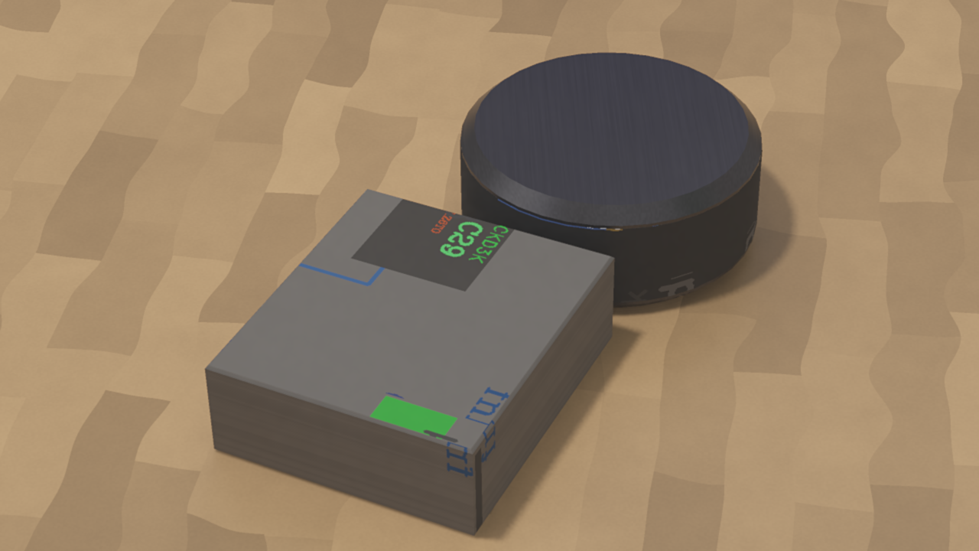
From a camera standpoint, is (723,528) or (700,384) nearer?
(723,528)

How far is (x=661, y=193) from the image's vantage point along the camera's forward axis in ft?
1.943

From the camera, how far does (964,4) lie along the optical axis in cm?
73.7

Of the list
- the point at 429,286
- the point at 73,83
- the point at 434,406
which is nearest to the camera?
the point at 434,406

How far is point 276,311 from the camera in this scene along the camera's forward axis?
1.851 feet

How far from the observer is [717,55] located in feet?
2.340

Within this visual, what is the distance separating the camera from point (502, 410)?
53.4 centimetres

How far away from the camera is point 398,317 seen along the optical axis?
562 mm

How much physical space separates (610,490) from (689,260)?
3.14 inches

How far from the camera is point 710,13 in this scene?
0.734 m

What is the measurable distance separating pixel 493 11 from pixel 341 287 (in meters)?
0.192

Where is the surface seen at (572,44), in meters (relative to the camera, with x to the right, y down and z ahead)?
(0.027, -0.075, 0.719)

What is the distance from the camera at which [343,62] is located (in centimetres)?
71.2

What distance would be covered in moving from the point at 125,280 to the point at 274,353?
8.8 cm

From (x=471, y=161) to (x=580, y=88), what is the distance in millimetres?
45

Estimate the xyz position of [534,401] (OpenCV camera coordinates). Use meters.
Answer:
(0.011, 0.032, 0.553)

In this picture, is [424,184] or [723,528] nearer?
[723,528]
